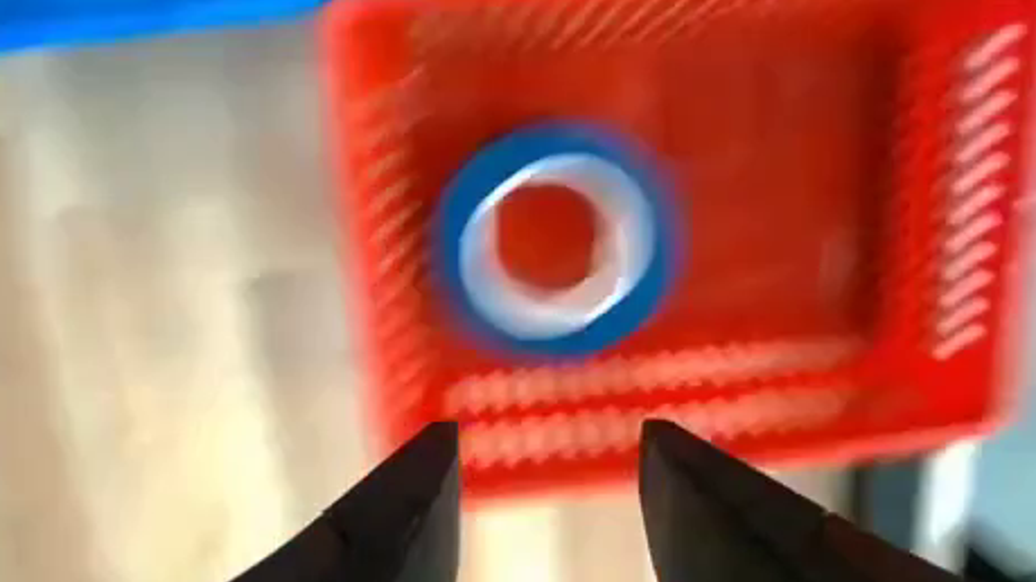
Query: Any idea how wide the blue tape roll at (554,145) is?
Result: ~6.1 centimeters
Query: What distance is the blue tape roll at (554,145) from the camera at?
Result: ~17.0 centimeters
